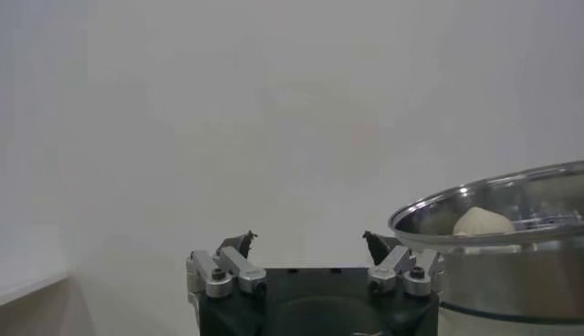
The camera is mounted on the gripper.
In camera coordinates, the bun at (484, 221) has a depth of 15.7in.
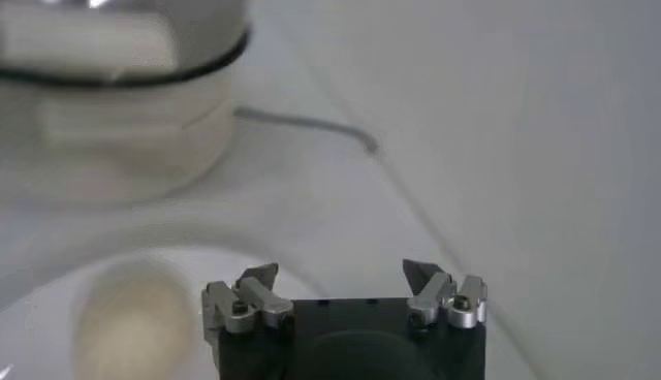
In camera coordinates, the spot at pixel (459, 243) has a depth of 17.0in.
